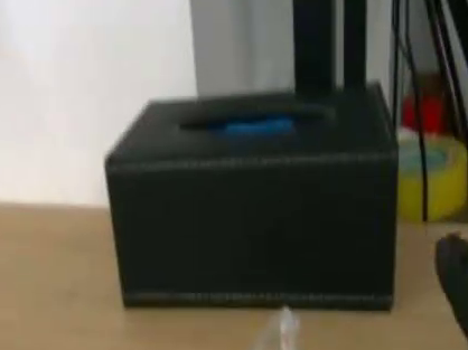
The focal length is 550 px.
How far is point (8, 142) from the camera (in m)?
0.633
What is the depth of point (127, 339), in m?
0.411
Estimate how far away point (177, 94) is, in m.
0.539
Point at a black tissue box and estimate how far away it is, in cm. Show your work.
Position in the image: (254, 199)
Edges: (109, 196), (395, 196)
Span in the image = 395 - 109 = 286 px
Real span: about 19.8 cm
Distance = focal length * real span / span in the image = 550 * 19.8 / 286 = 38.1 cm
